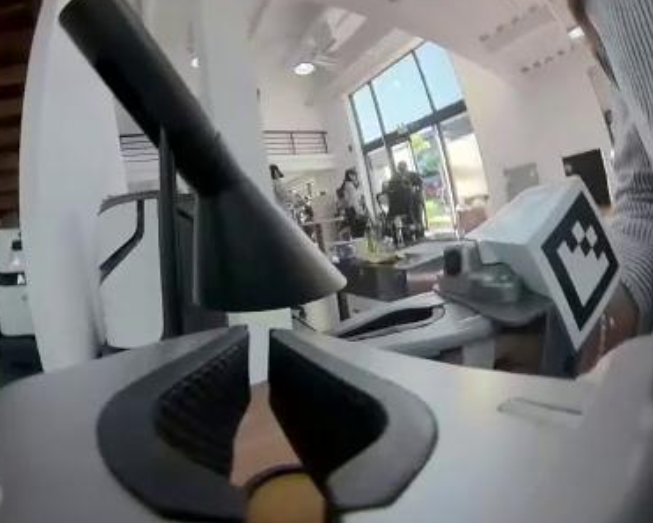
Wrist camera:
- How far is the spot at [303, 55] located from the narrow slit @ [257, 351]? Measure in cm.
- Roughly 720.1 centimeters in a straight line.
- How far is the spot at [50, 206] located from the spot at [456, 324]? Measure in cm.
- Roughly 147.6 centimeters in a straight line.
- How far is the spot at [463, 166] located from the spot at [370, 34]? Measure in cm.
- Roughly 376.9 centimeters in a straight line.
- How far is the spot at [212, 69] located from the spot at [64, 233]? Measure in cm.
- Roughly 113.8 centimeters in a straight line.
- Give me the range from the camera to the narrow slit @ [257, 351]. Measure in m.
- 1.036 meters from the camera.
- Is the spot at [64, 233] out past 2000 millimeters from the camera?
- No.
